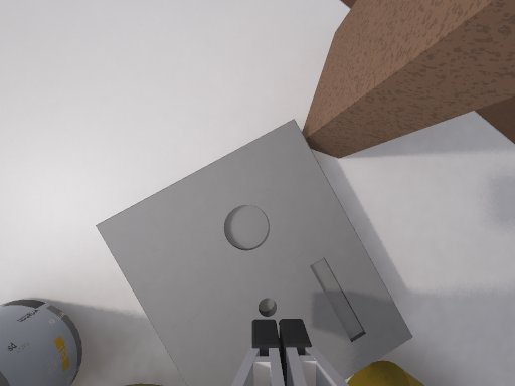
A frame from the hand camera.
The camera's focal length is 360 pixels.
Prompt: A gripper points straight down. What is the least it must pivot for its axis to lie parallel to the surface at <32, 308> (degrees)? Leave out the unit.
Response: 0

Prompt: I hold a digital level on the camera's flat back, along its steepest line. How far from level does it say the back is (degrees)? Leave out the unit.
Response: 6

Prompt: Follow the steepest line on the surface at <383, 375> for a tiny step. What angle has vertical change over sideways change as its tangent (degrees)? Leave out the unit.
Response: 90

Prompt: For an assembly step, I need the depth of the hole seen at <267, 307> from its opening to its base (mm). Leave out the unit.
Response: 10

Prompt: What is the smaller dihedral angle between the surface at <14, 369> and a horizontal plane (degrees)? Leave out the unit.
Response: 90

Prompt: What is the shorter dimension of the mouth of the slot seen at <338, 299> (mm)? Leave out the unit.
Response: 10

